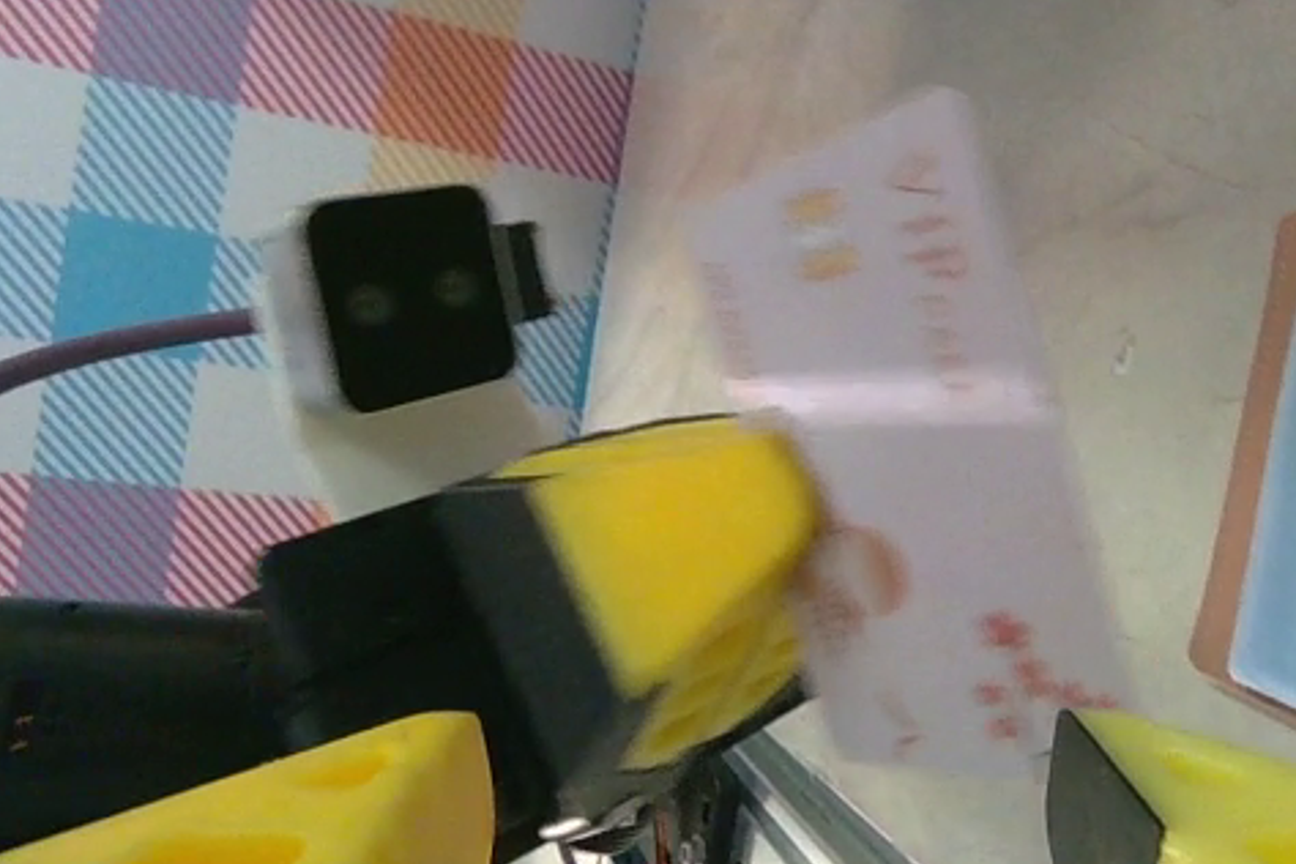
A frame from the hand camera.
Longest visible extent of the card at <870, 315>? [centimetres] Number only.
8.2
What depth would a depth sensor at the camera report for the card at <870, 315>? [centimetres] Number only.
13.6
